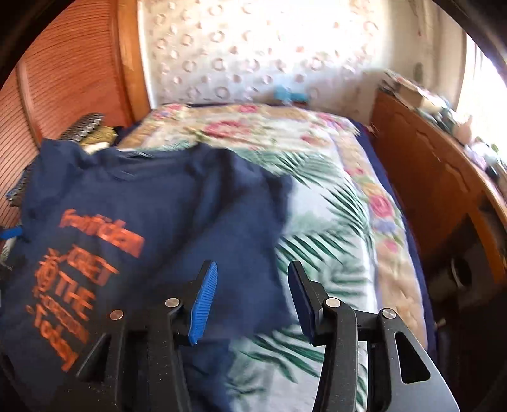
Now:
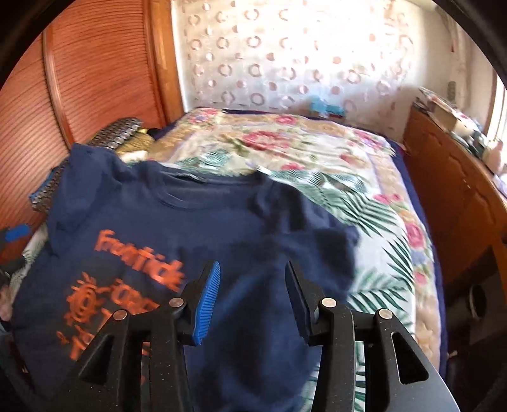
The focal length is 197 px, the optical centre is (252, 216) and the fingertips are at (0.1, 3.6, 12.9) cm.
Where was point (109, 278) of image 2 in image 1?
[68, 247]
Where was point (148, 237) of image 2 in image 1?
[103, 209]
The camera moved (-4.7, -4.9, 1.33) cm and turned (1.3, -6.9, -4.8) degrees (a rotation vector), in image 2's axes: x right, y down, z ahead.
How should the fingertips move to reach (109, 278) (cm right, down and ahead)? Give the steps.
In image 1: (68, 247)
Lens distortion: too large to triangulate
Estimated depth ≈ 17.9 cm
Right of the camera ≈ -16.9 cm
Down from the camera ≈ 7.3 cm
Offset = (right, down, depth) − fingertips = (-16.9, 7.3, 17.9) − (0.1, 3.6, 12.9) = (-17.0, 3.7, 5.0) cm
Between the fingers? no
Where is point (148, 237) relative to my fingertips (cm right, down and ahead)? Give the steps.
In image 1: (103, 209)
Lens distortion: too large to triangulate
Estimated depth ≈ 22.0 cm
Right of the camera ≈ -12.9 cm
Down from the camera ≈ 2.6 cm
Offset = (right, down, depth) − fingertips = (-12.9, 2.6, 22.0) − (0.1, 3.6, 12.9) = (-13.0, -1.0, 9.1) cm
Between the fingers? no
